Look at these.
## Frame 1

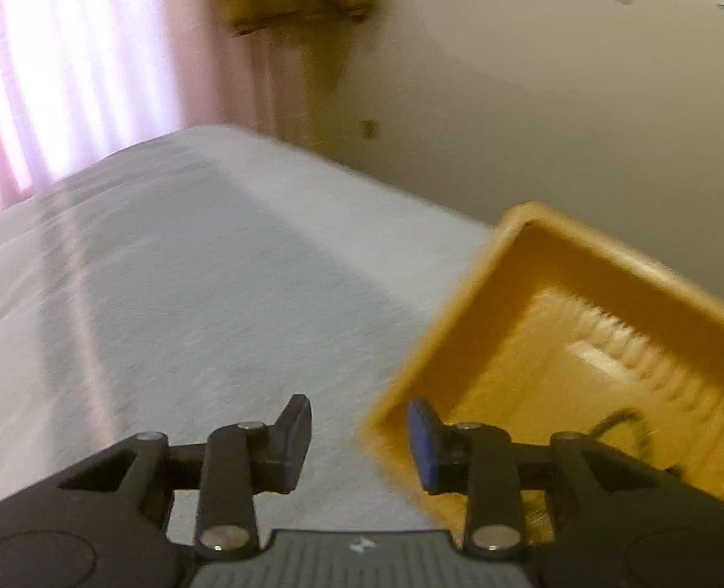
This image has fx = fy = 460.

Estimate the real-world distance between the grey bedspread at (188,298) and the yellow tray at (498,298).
Approximately 36.8 cm.
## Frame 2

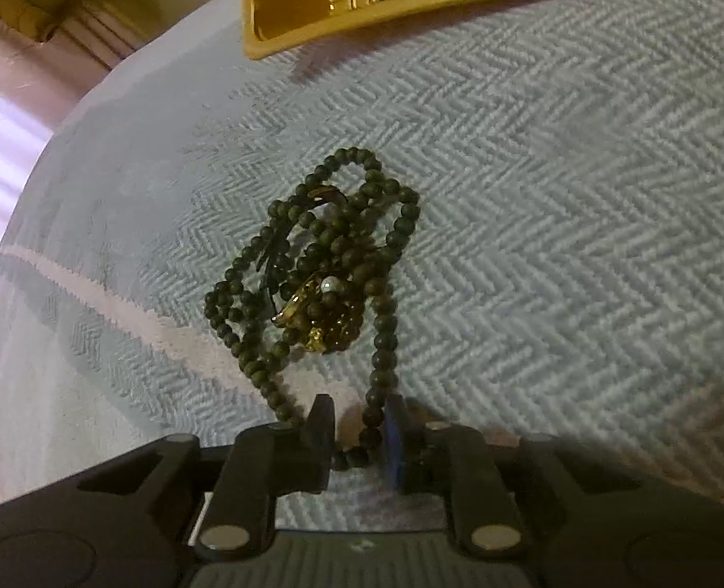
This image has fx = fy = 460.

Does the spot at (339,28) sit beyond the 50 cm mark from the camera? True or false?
False.
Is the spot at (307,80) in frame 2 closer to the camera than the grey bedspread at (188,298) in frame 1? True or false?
True.
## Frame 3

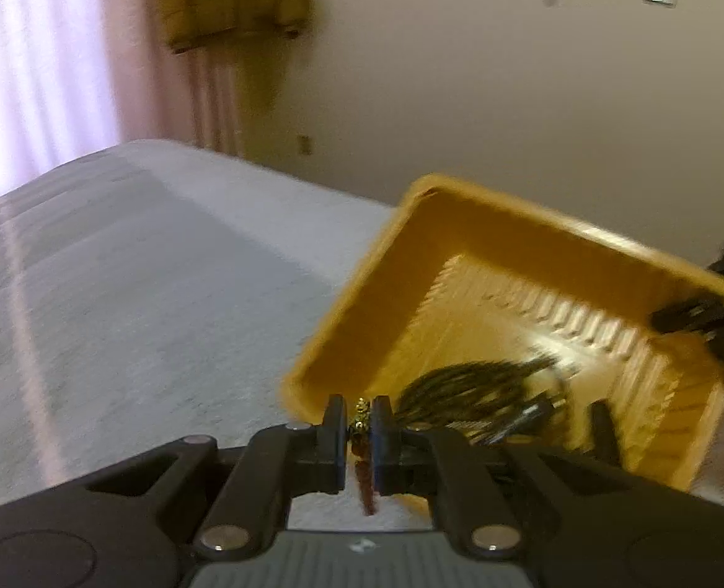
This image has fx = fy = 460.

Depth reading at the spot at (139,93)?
Approximately 150.6 cm.
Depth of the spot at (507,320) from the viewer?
Approximately 33.9 cm.
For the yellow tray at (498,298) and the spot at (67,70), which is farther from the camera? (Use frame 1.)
The spot at (67,70).
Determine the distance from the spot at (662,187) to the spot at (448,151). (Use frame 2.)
Approximately 9.4 cm.
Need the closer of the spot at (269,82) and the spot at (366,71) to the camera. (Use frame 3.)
The spot at (366,71).
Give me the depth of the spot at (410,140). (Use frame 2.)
Approximately 21.3 cm.
